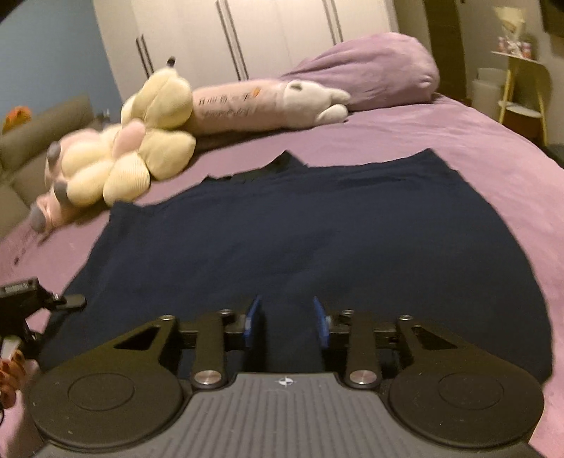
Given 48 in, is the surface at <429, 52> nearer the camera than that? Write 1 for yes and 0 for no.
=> 0
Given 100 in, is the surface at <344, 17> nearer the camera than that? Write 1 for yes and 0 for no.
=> 1
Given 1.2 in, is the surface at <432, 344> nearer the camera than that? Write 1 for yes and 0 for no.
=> 0
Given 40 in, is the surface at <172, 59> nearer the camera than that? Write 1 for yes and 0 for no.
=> 0
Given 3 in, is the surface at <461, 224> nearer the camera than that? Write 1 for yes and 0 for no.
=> 0
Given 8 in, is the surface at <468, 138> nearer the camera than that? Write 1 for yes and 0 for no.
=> 0
